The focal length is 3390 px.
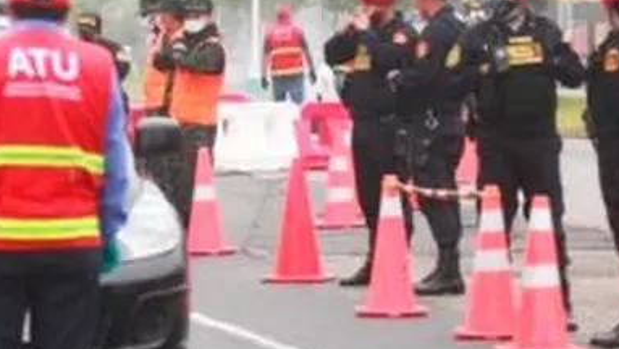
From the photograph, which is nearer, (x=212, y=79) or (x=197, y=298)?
(x=197, y=298)

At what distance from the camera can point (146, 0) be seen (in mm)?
26101

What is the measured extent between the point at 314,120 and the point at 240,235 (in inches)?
362

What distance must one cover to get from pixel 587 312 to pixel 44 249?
29.2 feet

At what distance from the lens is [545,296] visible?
16.2m

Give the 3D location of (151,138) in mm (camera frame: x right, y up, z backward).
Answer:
(-630, 145, -13515)

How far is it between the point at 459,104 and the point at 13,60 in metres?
9.77

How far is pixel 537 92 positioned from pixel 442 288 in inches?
105

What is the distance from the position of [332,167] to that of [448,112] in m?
7.61

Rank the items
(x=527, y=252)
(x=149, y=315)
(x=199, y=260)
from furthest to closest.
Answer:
(x=199, y=260)
(x=527, y=252)
(x=149, y=315)

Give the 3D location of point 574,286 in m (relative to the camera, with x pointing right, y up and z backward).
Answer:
(1.64, -0.70, -21.04)

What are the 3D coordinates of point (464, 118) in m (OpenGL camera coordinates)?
(0.92, 0.33, -20.12)

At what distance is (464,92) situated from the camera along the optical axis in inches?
775

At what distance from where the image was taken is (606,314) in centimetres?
1906

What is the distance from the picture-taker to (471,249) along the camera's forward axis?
24.3 m

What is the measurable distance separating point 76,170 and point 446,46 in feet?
30.3

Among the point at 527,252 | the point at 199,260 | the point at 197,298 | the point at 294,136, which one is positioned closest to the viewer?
the point at 527,252

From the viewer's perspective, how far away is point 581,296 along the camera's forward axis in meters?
20.3

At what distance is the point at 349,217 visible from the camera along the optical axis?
27062 millimetres

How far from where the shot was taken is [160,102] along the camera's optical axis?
80.0 ft

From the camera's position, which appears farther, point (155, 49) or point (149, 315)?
point (155, 49)

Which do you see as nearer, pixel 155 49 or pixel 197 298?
pixel 197 298

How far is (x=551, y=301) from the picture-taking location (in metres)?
16.2
